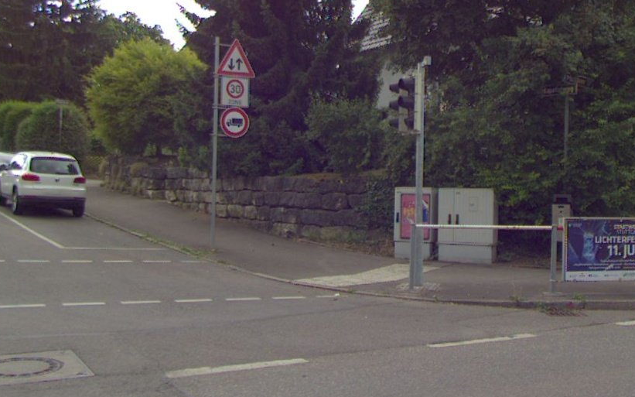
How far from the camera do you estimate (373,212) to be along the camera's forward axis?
17.0 meters

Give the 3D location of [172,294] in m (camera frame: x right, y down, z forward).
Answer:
(-1.86, 1.18, 9.84)

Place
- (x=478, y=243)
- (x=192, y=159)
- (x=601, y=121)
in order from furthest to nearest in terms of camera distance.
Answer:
1. (x=192, y=159)
2. (x=478, y=243)
3. (x=601, y=121)

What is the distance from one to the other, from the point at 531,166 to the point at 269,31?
9055mm

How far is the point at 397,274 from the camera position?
12.3 metres

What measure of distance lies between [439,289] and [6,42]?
5625cm

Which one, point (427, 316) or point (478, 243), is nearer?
point (427, 316)

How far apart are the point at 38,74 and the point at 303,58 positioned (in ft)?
144

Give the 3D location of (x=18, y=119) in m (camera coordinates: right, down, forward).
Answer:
(-16.31, -4.15, 42.12)

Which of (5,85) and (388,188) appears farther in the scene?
(5,85)

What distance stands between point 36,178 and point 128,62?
9.82m

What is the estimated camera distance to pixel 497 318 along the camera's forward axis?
9153mm

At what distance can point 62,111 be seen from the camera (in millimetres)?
40731

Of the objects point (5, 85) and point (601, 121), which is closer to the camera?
point (601, 121)

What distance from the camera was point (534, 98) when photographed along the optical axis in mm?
15272

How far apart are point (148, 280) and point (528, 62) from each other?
7.99 m

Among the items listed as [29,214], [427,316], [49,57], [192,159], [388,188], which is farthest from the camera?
[49,57]

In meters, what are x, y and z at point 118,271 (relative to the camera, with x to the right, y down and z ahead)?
(-2.98, 1.05, 11.54)

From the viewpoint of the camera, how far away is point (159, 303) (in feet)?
30.2

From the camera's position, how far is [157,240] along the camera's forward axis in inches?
633

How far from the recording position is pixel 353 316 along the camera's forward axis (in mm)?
8865

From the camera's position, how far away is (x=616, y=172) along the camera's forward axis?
1451cm

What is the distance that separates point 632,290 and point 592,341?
3.61 m
